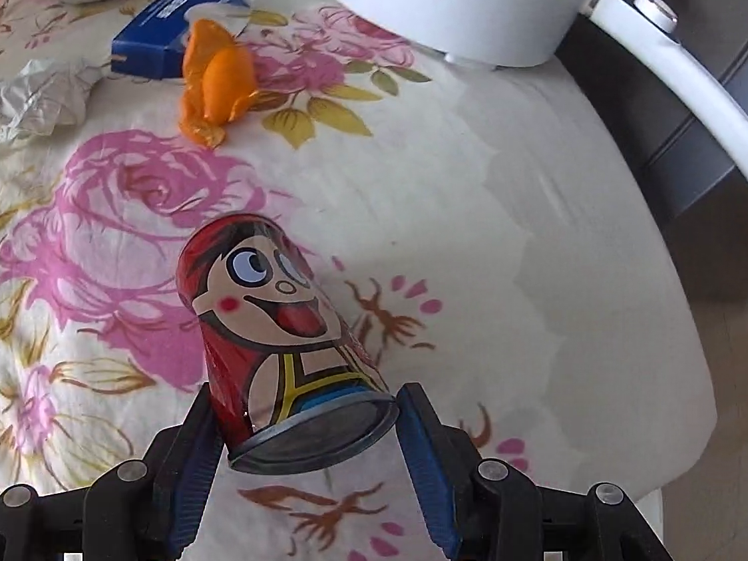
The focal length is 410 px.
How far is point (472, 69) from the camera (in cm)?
25.7
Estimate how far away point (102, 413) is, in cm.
15.4
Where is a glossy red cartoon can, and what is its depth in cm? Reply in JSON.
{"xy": [301, 398], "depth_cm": 9.3}
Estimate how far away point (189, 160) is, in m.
0.206
